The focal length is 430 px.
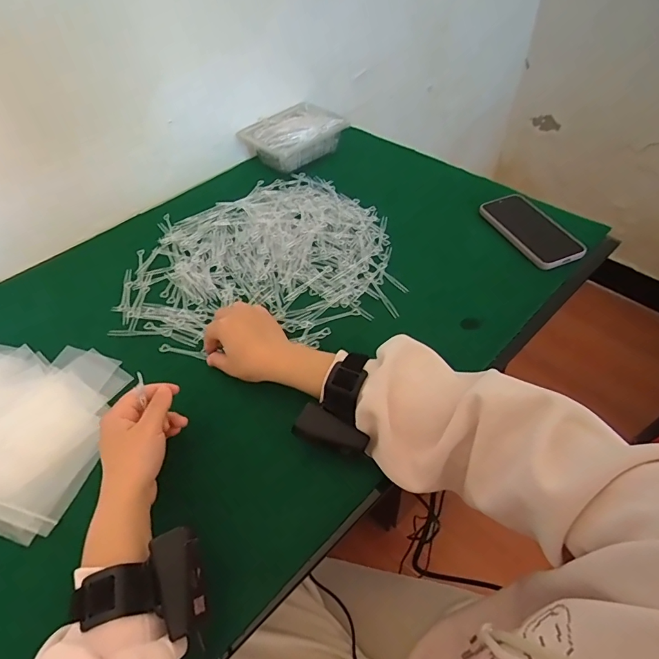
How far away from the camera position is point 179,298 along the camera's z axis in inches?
23.54

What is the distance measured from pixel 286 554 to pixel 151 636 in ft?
0.648

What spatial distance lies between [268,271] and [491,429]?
14.96 inches

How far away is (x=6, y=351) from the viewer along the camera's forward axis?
1.774 ft

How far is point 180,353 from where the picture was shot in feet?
1.740

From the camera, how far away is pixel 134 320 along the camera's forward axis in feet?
1.879

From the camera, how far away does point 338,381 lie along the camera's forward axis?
0.424 m

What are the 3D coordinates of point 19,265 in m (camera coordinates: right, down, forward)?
(-0.476, -0.097, 0.659)

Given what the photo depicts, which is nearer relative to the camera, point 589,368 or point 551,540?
point 551,540

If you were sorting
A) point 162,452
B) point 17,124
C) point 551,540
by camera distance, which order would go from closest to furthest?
point 551,540 → point 162,452 → point 17,124

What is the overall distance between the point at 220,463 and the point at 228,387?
8.9 centimetres

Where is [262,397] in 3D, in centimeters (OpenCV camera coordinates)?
(-7.9, 8.0, 50.7)

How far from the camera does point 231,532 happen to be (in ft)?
1.595

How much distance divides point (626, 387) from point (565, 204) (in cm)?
89.7

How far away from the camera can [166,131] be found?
0.727m

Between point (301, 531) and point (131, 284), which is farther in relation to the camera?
point (131, 284)

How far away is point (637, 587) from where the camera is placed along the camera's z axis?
0.240 m

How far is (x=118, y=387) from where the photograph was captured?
0.503 metres

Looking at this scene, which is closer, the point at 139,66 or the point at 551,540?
the point at 551,540

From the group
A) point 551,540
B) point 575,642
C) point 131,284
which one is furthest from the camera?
point 131,284

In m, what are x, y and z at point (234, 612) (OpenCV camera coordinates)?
(-0.101, 0.302, 0.458)

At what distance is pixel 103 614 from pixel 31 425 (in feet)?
0.812

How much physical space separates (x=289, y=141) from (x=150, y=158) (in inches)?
9.50
